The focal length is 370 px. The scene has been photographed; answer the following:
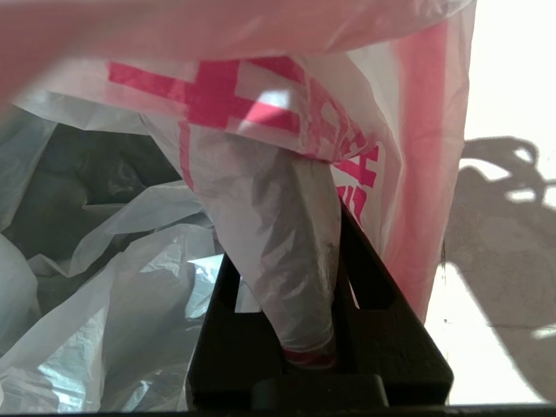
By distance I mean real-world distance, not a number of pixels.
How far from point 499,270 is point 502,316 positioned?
1.48 inches

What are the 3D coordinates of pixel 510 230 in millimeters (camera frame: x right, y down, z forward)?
(176, 17, 289)

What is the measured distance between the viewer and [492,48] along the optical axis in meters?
0.256

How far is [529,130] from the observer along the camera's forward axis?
0.865 feet

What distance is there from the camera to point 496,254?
11.72 inches

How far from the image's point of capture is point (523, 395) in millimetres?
296

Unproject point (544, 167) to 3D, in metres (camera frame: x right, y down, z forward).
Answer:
(0.187, -0.029, 0.268)

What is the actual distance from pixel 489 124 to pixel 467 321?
159 mm

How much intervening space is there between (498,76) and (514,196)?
0.286 feet

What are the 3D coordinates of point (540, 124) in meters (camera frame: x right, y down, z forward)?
(0.179, -0.057, 0.261)

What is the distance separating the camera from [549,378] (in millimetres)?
294

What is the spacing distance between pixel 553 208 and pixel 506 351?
11.9 cm

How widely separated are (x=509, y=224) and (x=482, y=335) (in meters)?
0.095

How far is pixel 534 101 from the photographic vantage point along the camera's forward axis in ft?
0.845

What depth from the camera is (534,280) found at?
29.2 cm

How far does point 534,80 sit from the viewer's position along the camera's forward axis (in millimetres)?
254

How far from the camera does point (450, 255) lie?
1.016 ft

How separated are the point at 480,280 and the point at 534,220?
0.061 meters
